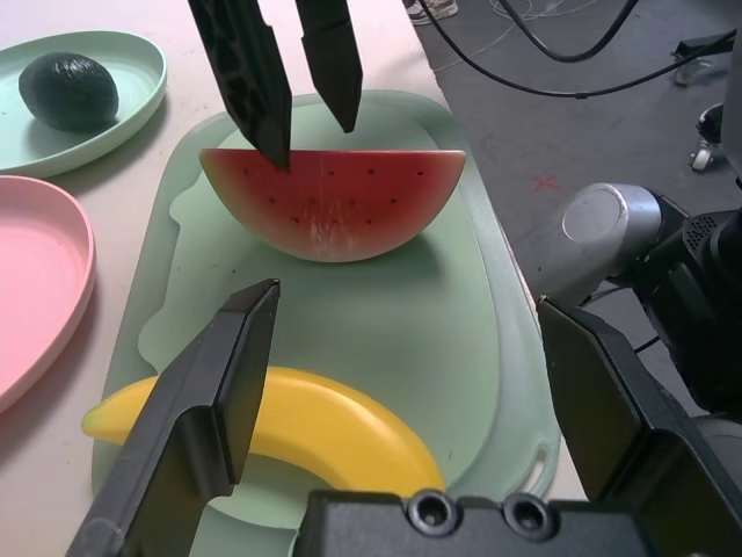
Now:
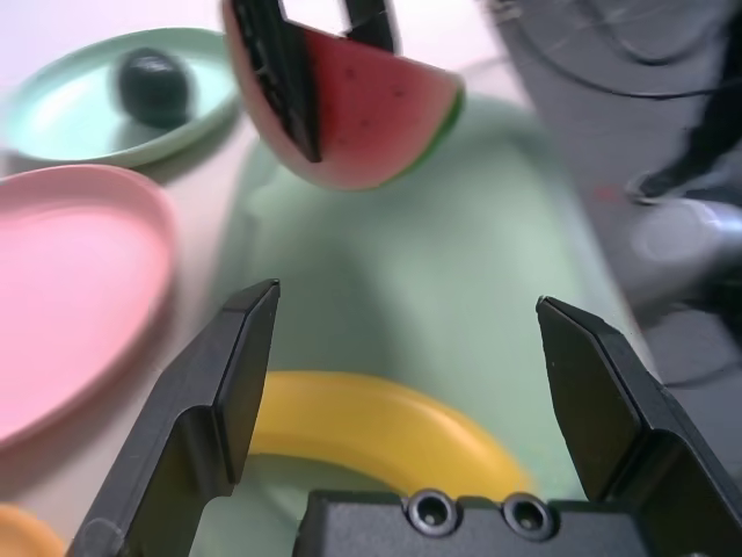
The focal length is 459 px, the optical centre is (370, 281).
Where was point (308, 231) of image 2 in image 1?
[233, 231]
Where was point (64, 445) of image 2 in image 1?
out of view
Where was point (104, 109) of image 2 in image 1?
[16, 117]
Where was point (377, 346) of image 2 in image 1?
[301, 337]
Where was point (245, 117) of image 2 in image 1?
[167, 122]
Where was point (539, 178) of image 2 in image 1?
hidden
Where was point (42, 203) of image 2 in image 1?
out of view
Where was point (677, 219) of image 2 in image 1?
[595, 202]
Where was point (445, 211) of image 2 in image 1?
hidden
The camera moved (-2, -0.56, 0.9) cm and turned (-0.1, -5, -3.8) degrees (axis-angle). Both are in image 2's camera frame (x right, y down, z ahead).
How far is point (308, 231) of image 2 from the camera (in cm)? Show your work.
Match in image 1: (233, 231)
Lens distortion: small
Without the rotation = (233, 231) rotated by (0.1, 5, 3.8) degrees = (279, 224)
Parallax in x = 279 - 308 = -29 px
Pixels from centre = 279 - 370 = -91 px
Depth = (focal length · move right - pixels from centre · move ahead) / parallax = (459 · (-2) - (-91) · 0.9) / (-29) = (-918 - (-81.9)) / (-29) = -836.1 / (-29) = 28.8 cm
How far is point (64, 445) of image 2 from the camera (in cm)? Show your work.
Match in image 1: out of view, so can't triangulate
Depth ≈ 21.3 cm
